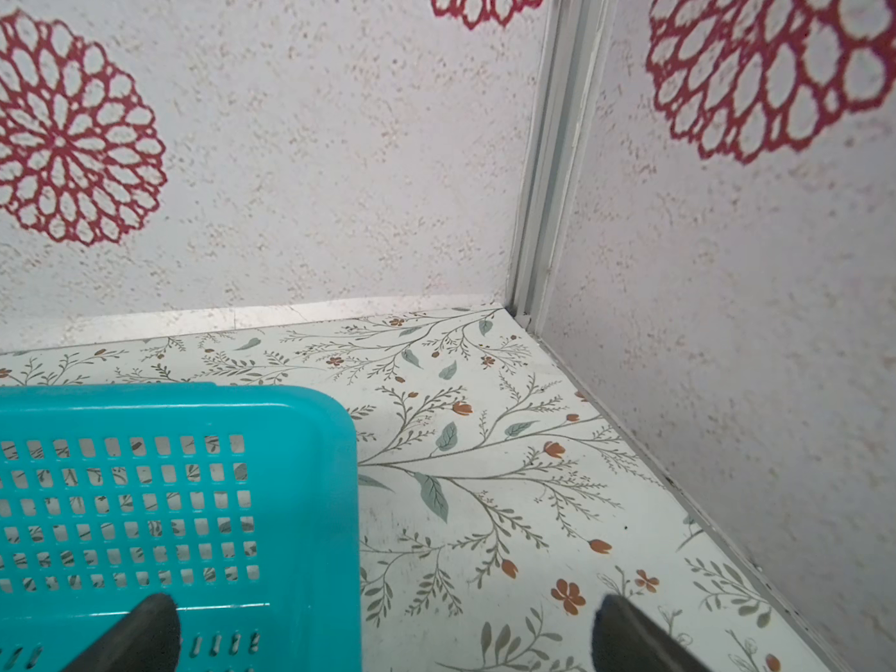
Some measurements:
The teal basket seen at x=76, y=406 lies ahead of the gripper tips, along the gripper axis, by 9 centimetres.
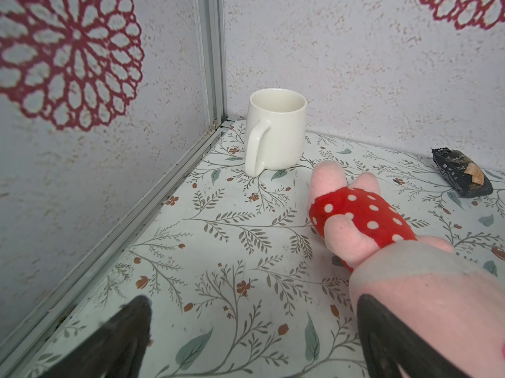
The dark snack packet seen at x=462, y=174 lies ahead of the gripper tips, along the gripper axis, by 21 centimetres.
